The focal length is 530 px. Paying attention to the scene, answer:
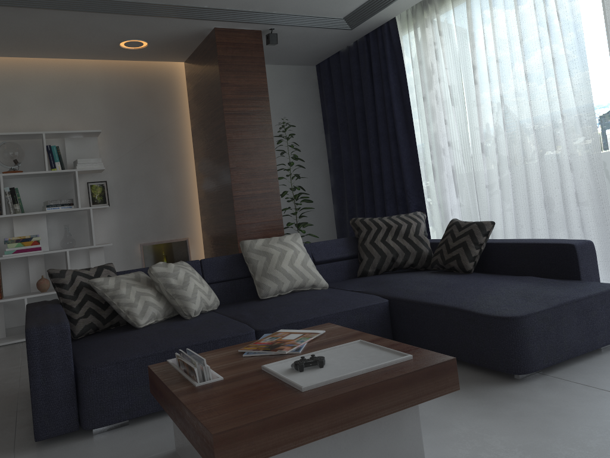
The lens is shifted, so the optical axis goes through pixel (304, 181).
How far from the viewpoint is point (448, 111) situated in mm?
4566

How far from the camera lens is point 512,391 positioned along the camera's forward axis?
2.21 metres

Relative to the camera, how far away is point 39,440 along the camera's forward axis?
2.18m

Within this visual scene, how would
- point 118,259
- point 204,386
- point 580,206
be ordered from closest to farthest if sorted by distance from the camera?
1. point 204,386
2. point 580,206
3. point 118,259

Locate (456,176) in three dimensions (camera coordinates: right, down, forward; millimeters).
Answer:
(1298, -50, 4524)

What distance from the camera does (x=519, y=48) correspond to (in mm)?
3938

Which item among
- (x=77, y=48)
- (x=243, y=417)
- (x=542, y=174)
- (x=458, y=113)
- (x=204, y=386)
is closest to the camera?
(x=243, y=417)

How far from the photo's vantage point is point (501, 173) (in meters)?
4.13

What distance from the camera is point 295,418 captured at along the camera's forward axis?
139cm

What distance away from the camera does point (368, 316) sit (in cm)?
291

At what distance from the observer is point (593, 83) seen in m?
3.53

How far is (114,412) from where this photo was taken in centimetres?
227

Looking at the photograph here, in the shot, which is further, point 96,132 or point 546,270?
point 96,132

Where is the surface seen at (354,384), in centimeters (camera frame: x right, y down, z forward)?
(14, 59, 153)

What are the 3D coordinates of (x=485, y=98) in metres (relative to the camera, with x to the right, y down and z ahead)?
(1.44, -0.67, 4.21)

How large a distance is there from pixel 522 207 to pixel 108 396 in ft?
10.2

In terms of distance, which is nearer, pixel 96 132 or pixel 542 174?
pixel 542 174

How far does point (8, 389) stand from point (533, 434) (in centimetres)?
289

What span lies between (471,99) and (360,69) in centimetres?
159

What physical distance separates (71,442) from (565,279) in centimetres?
263

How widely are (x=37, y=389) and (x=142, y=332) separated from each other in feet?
1.90

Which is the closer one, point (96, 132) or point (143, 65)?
point (96, 132)

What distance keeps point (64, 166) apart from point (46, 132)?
35cm
